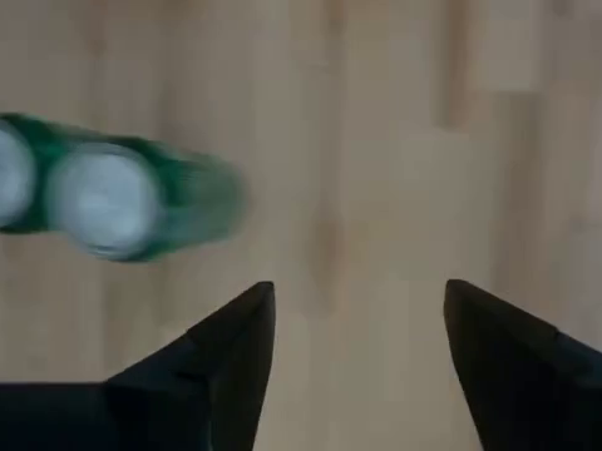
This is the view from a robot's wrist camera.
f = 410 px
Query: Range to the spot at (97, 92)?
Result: 0.331 metres from the camera.
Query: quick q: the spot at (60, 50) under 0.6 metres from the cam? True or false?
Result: true
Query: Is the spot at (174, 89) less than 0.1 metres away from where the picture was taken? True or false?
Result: false
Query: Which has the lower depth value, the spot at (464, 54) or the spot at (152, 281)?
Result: The spot at (464, 54) is closer to the camera.
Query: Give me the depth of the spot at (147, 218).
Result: Depth: 0.194 metres.
